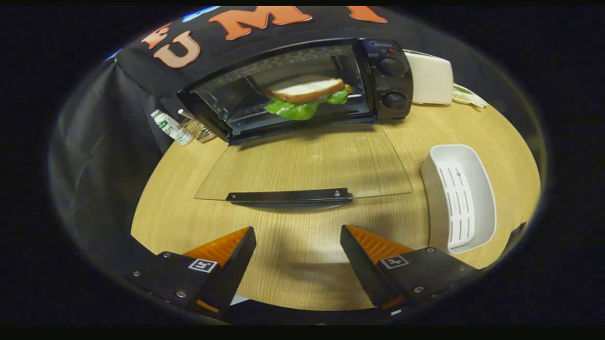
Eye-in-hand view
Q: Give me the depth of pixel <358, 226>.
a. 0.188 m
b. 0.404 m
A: a. 0.188 m
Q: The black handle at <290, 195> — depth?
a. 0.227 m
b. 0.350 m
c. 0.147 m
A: a. 0.227 m
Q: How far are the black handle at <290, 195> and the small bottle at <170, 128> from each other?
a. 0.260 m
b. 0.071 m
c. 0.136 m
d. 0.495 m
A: d. 0.495 m
